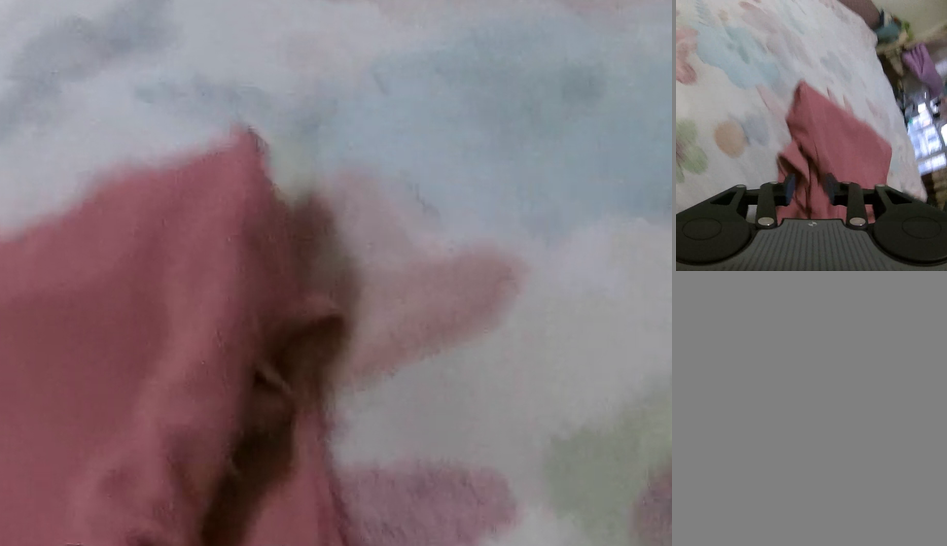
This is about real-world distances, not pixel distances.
So how far is the point at column 129, row 124 from the point at column 326, row 339?
=> around 8.9 in
camera to the point at column 276, row 354 distance pls
=> around 9.5 in
What's the camera's distance to the point at column 125, row 84?
=> around 17.9 in
Give me the depth of the point at column 73, row 96.
=> around 18.7 in
Which would the camera see as farther away: the point at column 326, row 339 or the point at column 63, row 121?
=> the point at column 63, row 121
What's the range from the camera to the point at column 287, row 255?
=> around 10.3 in
Report the depth value at the point at column 129, row 124.
=> around 16.2 in
Please give distance of the point at column 276, row 354 from the point at column 287, row 255.
=> around 1.4 in
